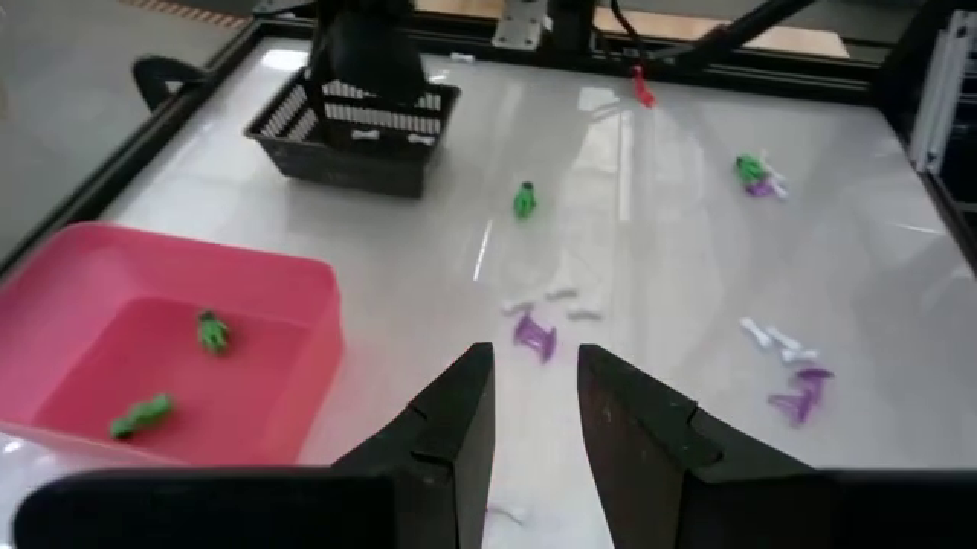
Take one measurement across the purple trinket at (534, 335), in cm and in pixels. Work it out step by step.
True span ≈ 3.1 cm
Edge pixels: (517, 325), (555, 348)
Span in the image = √((555 - 517)² + (348 - 325)²) = 44 px
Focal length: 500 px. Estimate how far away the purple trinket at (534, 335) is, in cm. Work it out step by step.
Depth = focal length · true span / span in the image = 500 · 3.1 / 44 = 35.2 cm
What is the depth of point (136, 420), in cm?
28.6
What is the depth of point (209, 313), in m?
0.335
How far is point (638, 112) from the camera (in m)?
0.521
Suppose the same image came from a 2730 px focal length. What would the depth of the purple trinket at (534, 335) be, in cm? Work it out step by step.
Depth = focal length · true span / span in the image = 2730 · 3.1 / 44 = 192.3 cm
